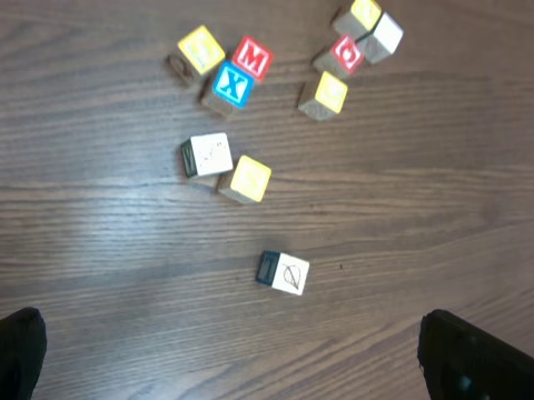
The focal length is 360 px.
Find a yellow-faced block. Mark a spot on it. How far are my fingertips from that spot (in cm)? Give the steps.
Where the fingertips would meet: at (224, 328), depth: about 9.5 cm
Yellow-faced block: at (203, 51), depth: about 28.6 cm
Ahead = object depth - fingertip depth = 28.6 - 9.5 = 19.1 cm
Right of the fingertips: about -1.9 cm
Down from the fingertips: about -15.3 cm
Straight-line distance = sqrt(ahead^2 + right^2 + down^2) = sqrt(19.1^2 + (-1.9)^2 + (-15.3)^2) = 24.5 cm
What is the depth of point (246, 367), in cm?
31.6
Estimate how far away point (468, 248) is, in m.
0.434
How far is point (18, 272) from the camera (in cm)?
25.5
